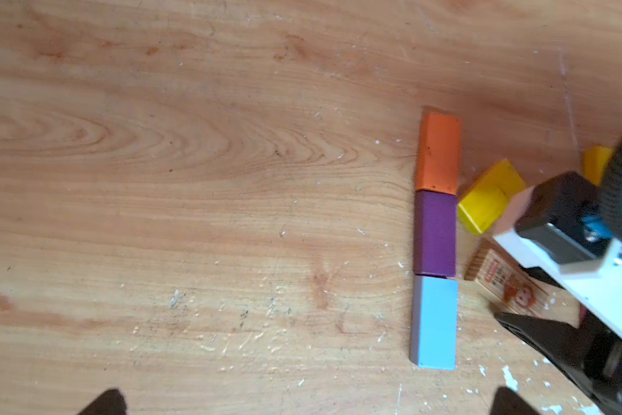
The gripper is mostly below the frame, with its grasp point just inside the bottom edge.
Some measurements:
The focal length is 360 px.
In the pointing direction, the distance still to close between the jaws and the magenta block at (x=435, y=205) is 19 centimeters.
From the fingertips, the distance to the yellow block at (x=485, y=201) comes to 25 centimeters.
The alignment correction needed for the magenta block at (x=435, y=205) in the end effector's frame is 10 centimeters to the right and 4 centimeters down.
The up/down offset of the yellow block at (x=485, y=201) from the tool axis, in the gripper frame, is 4 centimeters down.
